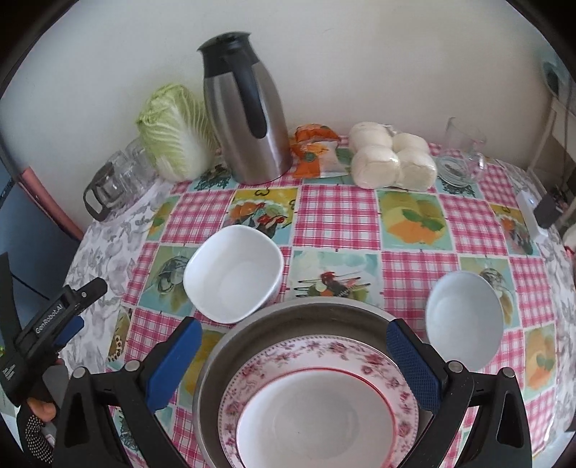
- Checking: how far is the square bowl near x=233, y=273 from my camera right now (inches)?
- 11.7in
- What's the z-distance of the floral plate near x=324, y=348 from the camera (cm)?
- 18.8cm
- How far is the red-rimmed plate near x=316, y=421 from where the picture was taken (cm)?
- 17.0cm
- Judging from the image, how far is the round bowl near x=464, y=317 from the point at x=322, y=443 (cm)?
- 20.9cm
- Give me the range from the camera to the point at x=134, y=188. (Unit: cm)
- 41.2cm
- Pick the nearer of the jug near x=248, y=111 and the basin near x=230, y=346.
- the basin
